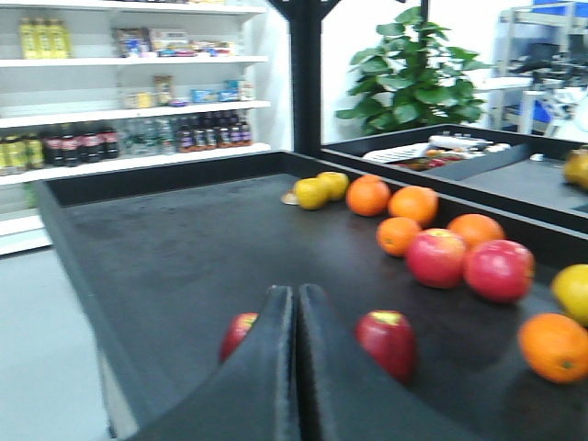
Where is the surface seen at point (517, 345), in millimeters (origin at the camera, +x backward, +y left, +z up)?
(-580, -287, -177)

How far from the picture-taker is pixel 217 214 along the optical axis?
3.468 ft

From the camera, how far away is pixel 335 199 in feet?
3.72

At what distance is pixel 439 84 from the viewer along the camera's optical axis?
2.58 m

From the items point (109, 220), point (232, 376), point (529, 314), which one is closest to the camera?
point (232, 376)

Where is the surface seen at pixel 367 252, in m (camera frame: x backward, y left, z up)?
(-0.856, -0.143, -0.086)

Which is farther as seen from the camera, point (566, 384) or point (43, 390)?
point (43, 390)

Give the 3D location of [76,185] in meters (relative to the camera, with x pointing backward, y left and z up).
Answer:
(-1.119, 0.523, 0.053)

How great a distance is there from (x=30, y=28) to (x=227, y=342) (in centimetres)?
246.1

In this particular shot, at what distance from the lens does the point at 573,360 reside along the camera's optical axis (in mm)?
487

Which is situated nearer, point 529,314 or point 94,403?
point 529,314

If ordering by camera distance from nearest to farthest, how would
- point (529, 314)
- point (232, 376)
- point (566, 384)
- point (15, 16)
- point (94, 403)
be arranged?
point (232, 376) < point (566, 384) < point (529, 314) < point (94, 403) < point (15, 16)

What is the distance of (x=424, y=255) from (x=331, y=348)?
0.64 meters

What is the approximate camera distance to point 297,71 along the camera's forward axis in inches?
52.66

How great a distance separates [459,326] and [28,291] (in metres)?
2.03

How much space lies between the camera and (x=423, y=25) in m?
2.65

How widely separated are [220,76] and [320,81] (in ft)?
6.56

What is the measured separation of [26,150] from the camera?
2485 millimetres

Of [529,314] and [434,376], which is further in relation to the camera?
[529,314]

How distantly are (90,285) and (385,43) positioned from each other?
2.69 metres

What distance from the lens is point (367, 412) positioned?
0.07 m

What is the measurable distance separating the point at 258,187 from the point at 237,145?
1851 mm

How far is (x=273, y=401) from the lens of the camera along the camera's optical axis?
6.9cm
